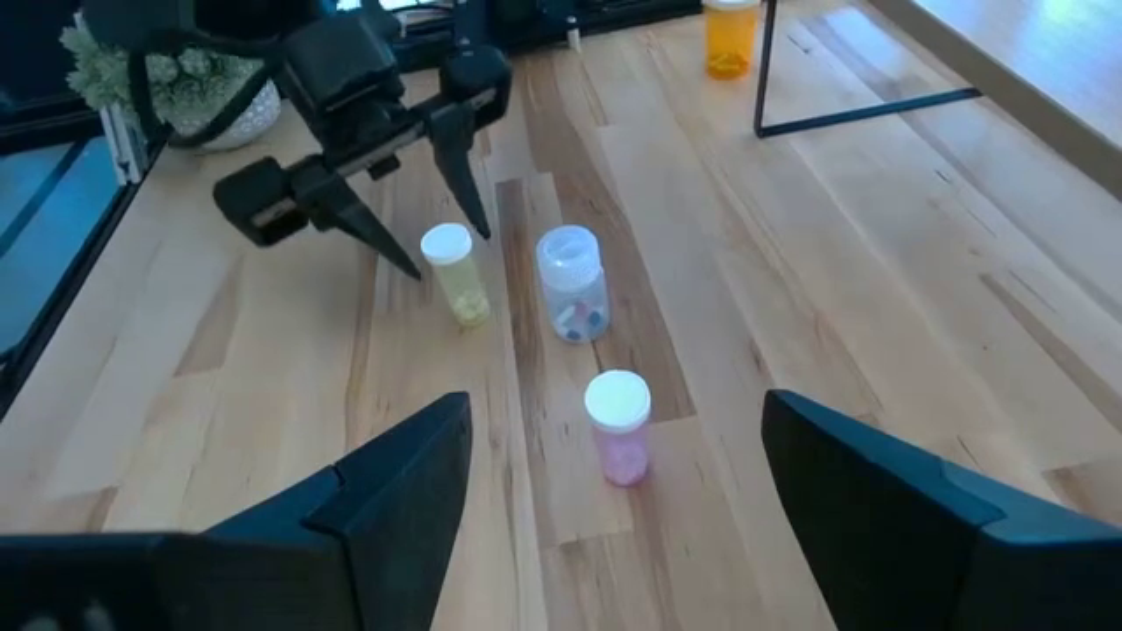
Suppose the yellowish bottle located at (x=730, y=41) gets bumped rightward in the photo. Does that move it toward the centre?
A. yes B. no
B
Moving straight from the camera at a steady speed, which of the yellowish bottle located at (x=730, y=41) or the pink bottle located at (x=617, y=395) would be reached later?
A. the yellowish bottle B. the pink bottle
A
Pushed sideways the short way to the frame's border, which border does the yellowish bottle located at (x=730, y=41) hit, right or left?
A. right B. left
A
